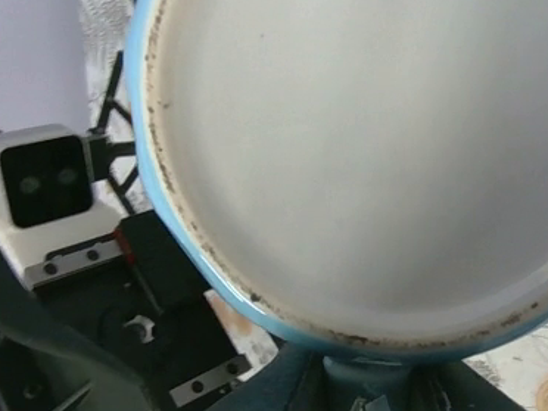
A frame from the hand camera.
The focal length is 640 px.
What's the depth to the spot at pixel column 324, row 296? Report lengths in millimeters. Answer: I'd estimate 98 mm.
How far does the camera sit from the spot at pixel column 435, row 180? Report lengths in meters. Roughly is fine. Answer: Roughly 0.09 m.
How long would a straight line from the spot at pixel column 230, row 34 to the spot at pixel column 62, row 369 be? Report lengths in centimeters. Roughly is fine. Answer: Somewhere around 19 cm.
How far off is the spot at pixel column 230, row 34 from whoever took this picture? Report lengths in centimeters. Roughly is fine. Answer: Approximately 10 cm.
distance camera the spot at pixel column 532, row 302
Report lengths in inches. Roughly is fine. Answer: Approximately 4 in.
